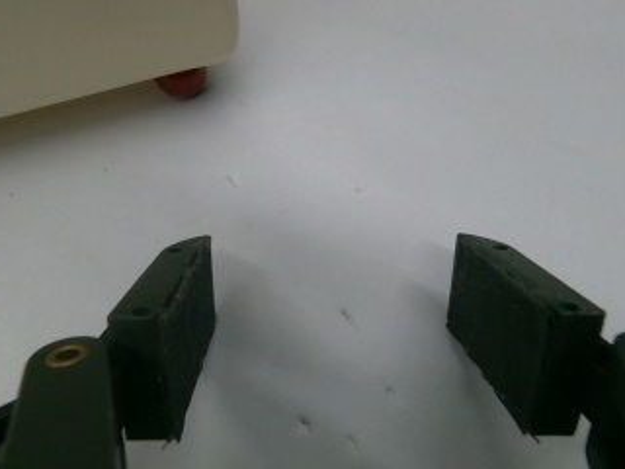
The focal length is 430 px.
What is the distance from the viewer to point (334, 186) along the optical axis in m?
0.13

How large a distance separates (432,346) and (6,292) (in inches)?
4.24

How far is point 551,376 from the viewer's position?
0.06 metres

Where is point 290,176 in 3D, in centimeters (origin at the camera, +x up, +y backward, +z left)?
(1.7, -12.7, 0.7)

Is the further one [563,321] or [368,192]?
[368,192]

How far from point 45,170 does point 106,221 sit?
2.9 centimetres

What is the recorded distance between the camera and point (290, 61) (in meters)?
0.15

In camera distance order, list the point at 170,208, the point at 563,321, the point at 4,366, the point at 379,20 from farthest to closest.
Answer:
the point at 379,20, the point at 170,208, the point at 4,366, the point at 563,321

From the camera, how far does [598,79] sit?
15.6cm

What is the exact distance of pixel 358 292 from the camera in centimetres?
10.9

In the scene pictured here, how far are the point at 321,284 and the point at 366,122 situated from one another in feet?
0.20

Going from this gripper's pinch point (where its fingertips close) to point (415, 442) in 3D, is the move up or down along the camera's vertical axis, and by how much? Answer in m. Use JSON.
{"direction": "down", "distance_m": 0.038}

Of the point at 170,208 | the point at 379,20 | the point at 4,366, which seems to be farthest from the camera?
the point at 379,20

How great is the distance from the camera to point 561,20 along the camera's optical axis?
6.80 inches

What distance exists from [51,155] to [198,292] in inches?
3.35

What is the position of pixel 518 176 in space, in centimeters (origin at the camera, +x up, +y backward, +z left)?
(1.7, -13.1, -6.2)

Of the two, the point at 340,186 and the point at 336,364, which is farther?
the point at 340,186

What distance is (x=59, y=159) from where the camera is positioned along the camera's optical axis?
127mm

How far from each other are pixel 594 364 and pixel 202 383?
7.5 centimetres

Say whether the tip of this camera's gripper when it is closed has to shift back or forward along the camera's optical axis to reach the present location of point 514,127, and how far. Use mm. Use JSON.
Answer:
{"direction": "forward", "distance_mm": 28}

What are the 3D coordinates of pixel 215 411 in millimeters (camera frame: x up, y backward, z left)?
(-39, -93, 21)

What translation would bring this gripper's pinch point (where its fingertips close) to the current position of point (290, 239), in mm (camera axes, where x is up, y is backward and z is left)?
(5, -3, 11)

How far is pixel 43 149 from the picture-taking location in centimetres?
12.9

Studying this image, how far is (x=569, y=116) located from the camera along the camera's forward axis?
0.14m

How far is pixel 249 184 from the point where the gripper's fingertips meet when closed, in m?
0.03
